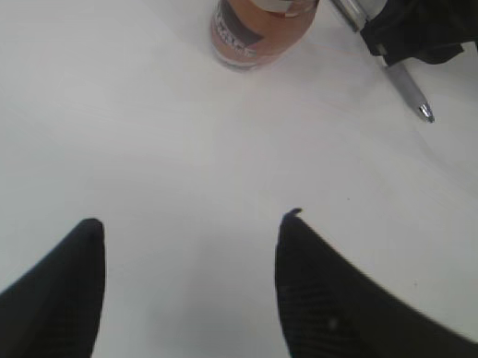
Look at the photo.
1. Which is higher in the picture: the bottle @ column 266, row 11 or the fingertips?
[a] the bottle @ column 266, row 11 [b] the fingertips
[a] the bottle @ column 266, row 11
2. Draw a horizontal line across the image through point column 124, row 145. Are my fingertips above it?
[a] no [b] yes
[a] no
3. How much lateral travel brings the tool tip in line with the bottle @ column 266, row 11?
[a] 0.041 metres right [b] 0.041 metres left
[a] 0.041 metres right
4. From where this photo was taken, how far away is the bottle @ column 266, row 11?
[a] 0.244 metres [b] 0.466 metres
[a] 0.244 metres
